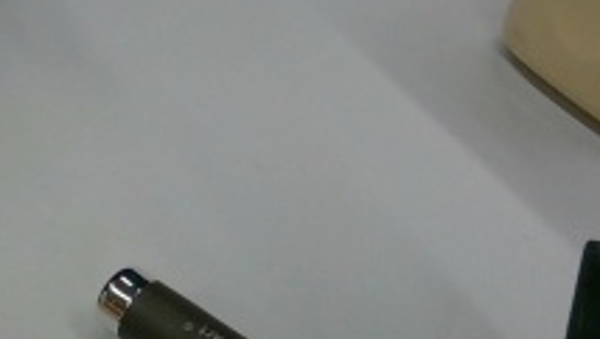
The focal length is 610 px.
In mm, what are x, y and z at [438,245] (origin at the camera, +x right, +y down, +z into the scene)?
(44, 25, 202)

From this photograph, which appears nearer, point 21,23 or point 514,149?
point 514,149

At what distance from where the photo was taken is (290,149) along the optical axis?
22.7 cm

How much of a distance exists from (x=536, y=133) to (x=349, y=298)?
10.6 centimetres

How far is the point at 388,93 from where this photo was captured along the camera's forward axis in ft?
0.826

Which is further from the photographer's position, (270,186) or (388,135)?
(388,135)

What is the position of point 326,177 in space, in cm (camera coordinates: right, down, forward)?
(0.9, 0.3, 21.8)

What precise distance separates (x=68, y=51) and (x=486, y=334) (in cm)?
19.7

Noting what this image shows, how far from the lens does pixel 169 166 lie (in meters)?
0.216

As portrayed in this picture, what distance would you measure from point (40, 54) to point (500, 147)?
0.188 meters

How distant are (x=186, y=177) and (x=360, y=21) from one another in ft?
0.392

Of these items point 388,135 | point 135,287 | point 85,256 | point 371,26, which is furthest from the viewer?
point 371,26

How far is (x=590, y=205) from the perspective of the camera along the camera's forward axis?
219mm

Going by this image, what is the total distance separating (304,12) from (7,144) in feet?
0.472

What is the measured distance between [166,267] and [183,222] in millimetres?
18

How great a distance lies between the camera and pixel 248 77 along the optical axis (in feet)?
0.830

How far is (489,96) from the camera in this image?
255 millimetres

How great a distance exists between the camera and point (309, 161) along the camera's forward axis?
0.223m

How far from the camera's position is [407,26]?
0.284 meters

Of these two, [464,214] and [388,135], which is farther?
[388,135]

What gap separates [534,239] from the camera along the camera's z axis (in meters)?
0.207

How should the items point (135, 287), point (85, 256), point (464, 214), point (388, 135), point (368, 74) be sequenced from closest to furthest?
point (135, 287) → point (85, 256) → point (464, 214) → point (388, 135) → point (368, 74)

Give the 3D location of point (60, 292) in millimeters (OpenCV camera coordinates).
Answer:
(-73, 38, 177)
